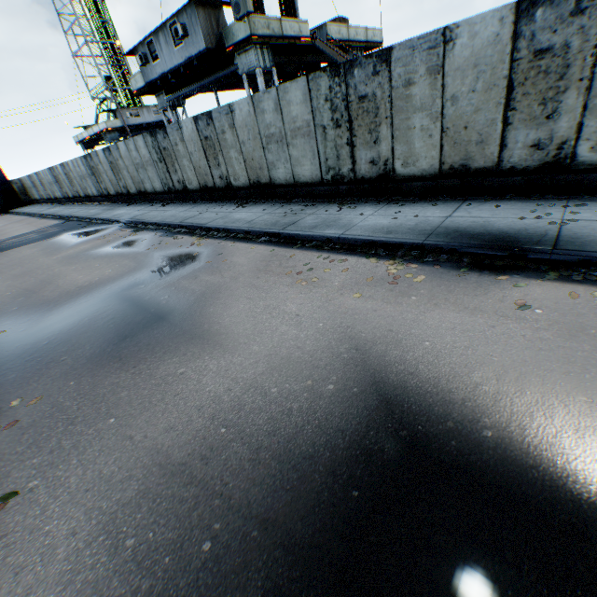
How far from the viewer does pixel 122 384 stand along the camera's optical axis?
398 centimetres

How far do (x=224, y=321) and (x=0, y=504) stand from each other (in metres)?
3.04

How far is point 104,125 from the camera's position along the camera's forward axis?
35375mm

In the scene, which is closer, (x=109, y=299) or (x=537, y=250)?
(x=537, y=250)

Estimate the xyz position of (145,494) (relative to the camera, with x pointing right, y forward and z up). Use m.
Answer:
(-1.34, 2.61, -1.72)

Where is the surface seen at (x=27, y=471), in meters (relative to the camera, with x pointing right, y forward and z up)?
(-2.78, 3.07, -1.78)

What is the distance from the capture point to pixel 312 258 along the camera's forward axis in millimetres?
6406

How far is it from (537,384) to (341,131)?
26.6 feet

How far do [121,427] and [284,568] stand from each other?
2335 millimetres

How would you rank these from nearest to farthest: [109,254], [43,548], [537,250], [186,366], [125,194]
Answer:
1. [43,548]
2. [186,366]
3. [537,250]
4. [109,254]
5. [125,194]

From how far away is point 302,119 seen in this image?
918 centimetres

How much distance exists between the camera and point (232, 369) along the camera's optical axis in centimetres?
381

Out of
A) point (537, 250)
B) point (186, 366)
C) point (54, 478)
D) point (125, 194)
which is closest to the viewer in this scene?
point (54, 478)

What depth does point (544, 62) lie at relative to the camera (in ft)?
18.0

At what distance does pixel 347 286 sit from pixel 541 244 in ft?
9.96

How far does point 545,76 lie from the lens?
557 cm

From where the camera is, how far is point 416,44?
6539 millimetres

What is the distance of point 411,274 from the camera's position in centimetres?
501

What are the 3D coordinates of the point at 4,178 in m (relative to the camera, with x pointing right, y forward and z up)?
(-38.42, 38.97, 15.65)

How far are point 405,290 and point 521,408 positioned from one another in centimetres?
230

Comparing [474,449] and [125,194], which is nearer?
[474,449]

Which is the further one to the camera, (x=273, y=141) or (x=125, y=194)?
(x=125, y=194)

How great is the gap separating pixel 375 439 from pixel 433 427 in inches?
20.5
